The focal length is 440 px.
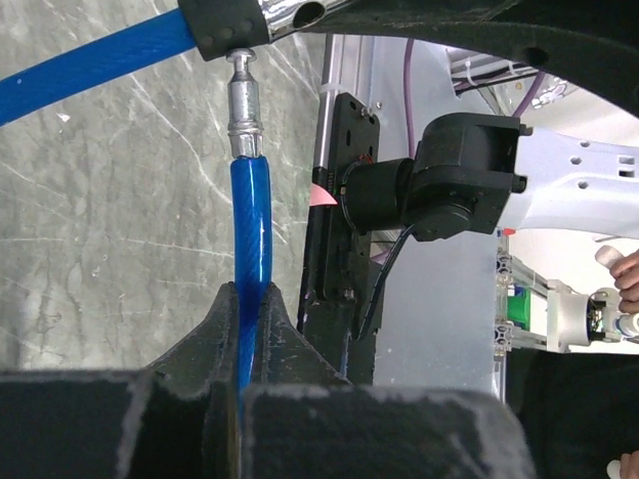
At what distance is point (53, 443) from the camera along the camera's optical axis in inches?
1.15

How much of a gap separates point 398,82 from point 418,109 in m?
0.052

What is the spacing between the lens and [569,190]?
0.313 m

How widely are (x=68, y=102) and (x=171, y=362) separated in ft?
0.684

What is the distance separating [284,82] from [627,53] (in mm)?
284

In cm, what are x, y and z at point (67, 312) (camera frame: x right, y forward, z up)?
(-13.5, 22.3, -3.9)

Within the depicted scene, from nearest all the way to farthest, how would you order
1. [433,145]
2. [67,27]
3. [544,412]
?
[67,27], [433,145], [544,412]

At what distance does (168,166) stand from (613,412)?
2.993ft

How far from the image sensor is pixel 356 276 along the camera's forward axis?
428 mm

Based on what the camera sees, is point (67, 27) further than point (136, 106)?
No

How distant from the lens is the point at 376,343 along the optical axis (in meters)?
0.461

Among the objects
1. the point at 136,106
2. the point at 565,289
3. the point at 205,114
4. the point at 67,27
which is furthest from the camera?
the point at 565,289

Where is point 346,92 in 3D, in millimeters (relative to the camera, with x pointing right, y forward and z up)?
(25, 429, 141)

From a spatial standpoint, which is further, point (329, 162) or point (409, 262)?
point (409, 262)

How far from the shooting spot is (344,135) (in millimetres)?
421

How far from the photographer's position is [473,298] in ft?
2.300

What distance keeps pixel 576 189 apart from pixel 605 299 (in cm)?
79.1

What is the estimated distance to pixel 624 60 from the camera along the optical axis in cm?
12.8

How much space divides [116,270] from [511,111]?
0.756 m

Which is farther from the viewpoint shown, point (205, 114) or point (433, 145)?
point (433, 145)

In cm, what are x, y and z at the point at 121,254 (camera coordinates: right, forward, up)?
(-11.6, 24.9, -0.9)

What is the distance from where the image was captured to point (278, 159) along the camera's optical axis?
363 mm

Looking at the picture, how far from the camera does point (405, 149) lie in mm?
538
